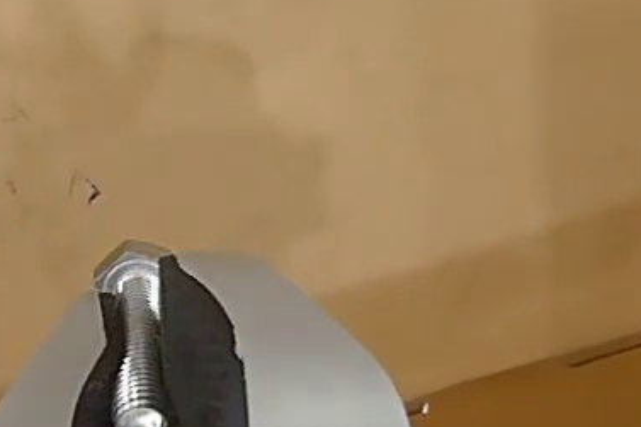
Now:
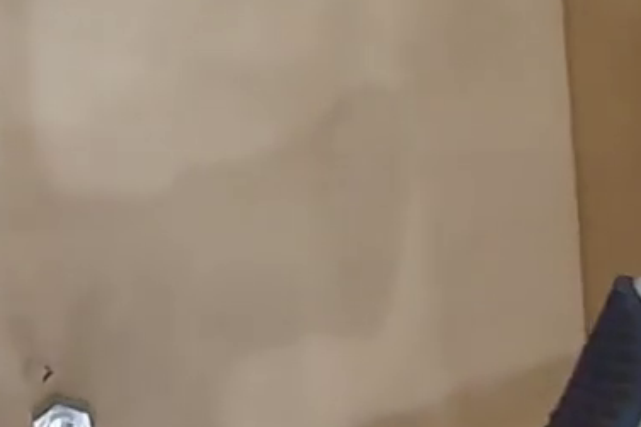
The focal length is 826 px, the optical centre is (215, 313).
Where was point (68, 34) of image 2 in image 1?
out of view
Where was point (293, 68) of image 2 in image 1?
out of view
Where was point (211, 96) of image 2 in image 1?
out of view
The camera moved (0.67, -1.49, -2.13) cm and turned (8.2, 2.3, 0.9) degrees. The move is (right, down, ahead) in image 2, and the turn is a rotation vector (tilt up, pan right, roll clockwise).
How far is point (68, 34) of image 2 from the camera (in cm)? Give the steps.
Same point in image 1: out of view, so can't triangulate
Estimated depth ≈ 16.4 cm
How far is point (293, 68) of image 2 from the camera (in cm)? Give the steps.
Same point in image 1: out of view, so can't triangulate
Estimated depth ≈ 17.3 cm
